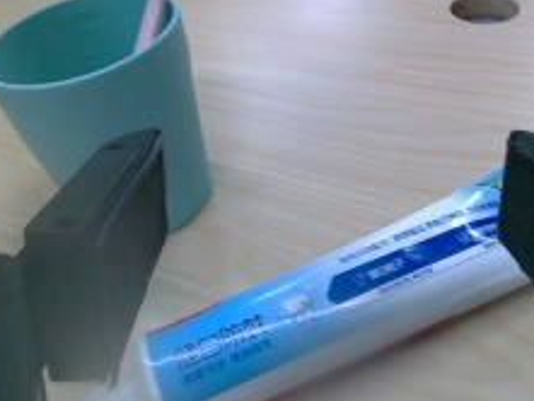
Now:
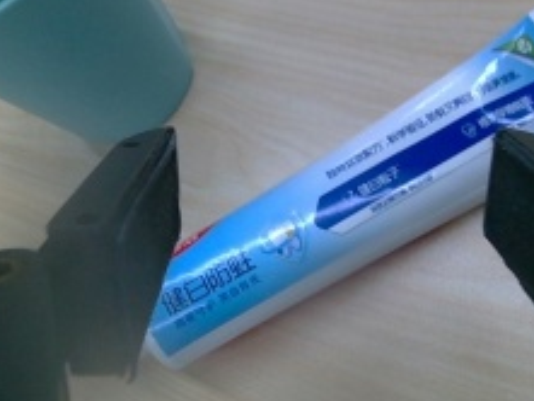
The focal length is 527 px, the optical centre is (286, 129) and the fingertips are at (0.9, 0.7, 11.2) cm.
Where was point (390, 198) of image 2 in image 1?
[396, 284]
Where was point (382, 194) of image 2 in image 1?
[390, 279]
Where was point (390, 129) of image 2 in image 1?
[395, 230]
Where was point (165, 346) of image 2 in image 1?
out of view
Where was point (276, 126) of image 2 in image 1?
[284, 238]
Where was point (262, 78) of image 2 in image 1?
[274, 200]
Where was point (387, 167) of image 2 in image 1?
[394, 258]
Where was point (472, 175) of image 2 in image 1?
[467, 273]
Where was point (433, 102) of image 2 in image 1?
[432, 213]
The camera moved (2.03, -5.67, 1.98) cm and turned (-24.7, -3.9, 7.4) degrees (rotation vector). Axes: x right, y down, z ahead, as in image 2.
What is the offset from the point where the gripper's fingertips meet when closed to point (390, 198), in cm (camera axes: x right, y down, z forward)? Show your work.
Match in image 1: (396, 284)
Lens distortion: small
With the camera's turn undone = (396, 284) rotated by (24.7, 3.9, -7.4) degrees = (435, 35)
Shift in y = 35 - 198 = -163 px
Pixels from centre = 35 - 129 = -94 px
Depth = (focal length · move down - pixels from centre · move ahead) / shift = (527 · (-5.67) - (-94) · 1.98) / (-163) = (-2988.09 - (-186.12)) / (-163) = -2801.97 / (-163) = 17.2 cm
Right of the camera = (x - centre x) · depth / focal length = (390 - 286) · 17.2 / 527 = 3.4 cm
Down from the camera = (y - centre y) · depth / focal length = (198 - 129) · 17.2 / 527 = 2.3 cm
Offset = (right, down, depth) - fingertips = (3.4, 2.3, 17.2) - (0.9, 0.7, 11.2) = (2.5, 1.6, 6.0) cm
Between the fingers? no
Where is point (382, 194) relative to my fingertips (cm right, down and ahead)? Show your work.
Match in image 1: (390, 279)
Lens distortion: small
With the camera's turn undone = (390, 279) rotated by (24.7, 3.9, -7.4) degrees = (429, 31)
Shift in y = 31 - 194 = -163 px
Pixels from centre = 31 - 129 = -98 px
Depth = (focal length · move down - pixels from centre · move ahead) / shift = (527 · (-5.67) - (-98) · 1.98) / (-163) = (-2988.09 - (-194.04)) / (-163) = -2794.05 / (-163) = 17.1 cm
Right of the camera = (x - centre x) · depth / focal length = (382 - 286) · 17.1 / 527 = 3.1 cm
Down from the camera = (y - centre y) · depth / focal length = (194 - 129) · 17.1 / 527 = 2.1 cm
Offset = (right, down, depth) - fingertips = (3.1, 2.1, 17.1) - (0.9, 0.7, 11.2) = (2.2, 1.4, 5.9) cm
Between the fingers? no
